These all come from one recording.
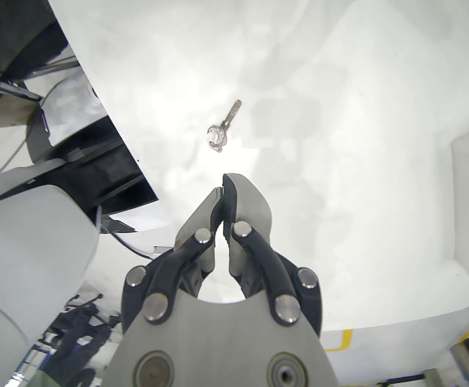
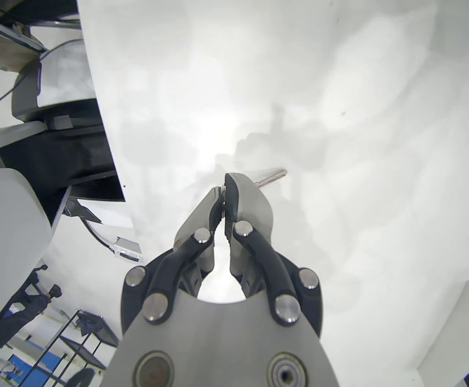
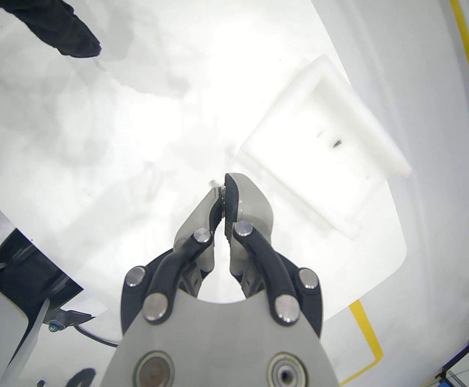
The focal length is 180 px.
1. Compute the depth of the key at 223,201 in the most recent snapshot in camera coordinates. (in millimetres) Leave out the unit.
114
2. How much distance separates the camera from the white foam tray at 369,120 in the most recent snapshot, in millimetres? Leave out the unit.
248
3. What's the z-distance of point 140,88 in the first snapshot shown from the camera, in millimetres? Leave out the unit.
190
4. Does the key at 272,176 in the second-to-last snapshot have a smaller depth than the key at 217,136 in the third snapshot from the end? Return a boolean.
true
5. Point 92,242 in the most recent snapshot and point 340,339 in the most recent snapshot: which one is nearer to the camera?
point 92,242 in the most recent snapshot
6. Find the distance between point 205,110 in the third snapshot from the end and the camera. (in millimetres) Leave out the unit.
195
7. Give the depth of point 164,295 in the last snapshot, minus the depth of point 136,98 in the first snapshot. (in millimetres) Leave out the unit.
-138
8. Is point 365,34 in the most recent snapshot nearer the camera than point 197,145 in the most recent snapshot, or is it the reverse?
point 197,145 in the most recent snapshot
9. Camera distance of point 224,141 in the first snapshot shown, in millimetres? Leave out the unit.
210
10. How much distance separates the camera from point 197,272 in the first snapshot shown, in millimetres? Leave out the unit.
81
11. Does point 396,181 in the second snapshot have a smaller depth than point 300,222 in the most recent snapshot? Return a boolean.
true
